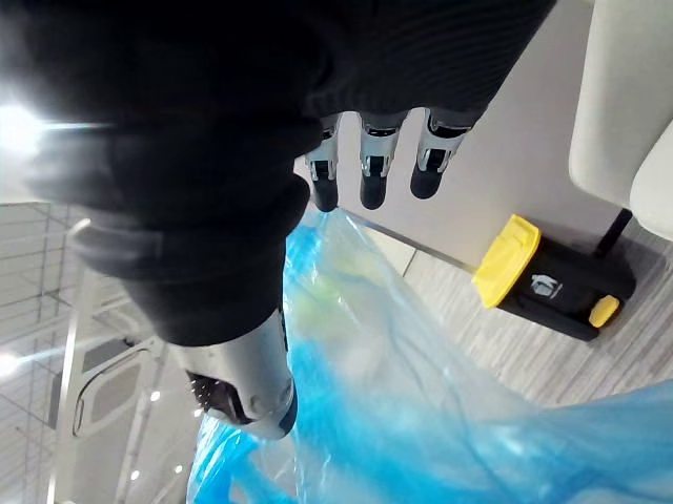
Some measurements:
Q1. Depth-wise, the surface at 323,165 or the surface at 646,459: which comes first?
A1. the surface at 646,459

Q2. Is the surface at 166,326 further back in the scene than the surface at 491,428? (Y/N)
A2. N

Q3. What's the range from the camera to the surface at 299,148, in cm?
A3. ~6.3cm

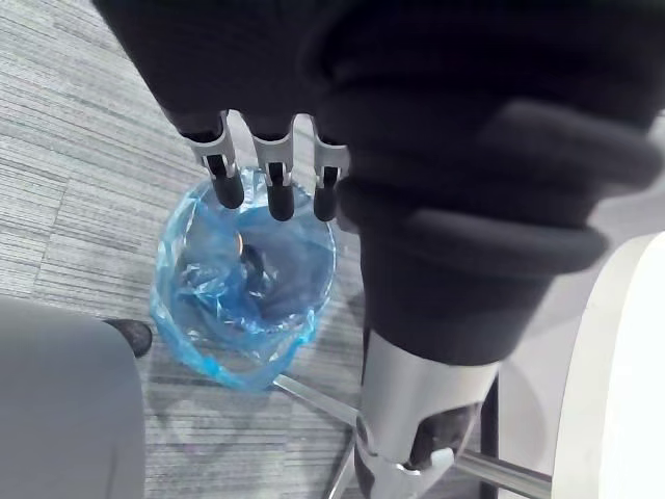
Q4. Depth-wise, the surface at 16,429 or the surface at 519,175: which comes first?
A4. the surface at 519,175

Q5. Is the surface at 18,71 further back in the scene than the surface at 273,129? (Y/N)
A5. Y

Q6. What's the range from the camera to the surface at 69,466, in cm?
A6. ~11.7cm

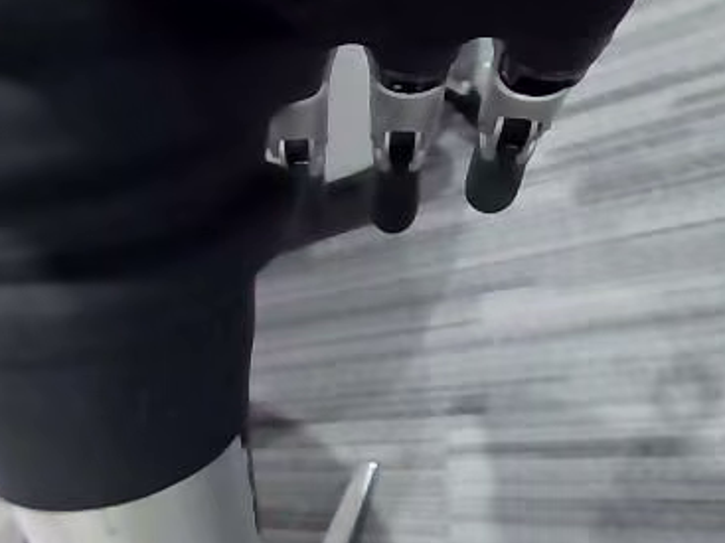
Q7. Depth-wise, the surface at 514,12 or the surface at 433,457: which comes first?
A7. the surface at 514,12

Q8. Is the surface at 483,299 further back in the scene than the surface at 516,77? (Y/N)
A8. Y

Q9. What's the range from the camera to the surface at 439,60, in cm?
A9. ~10.4cm

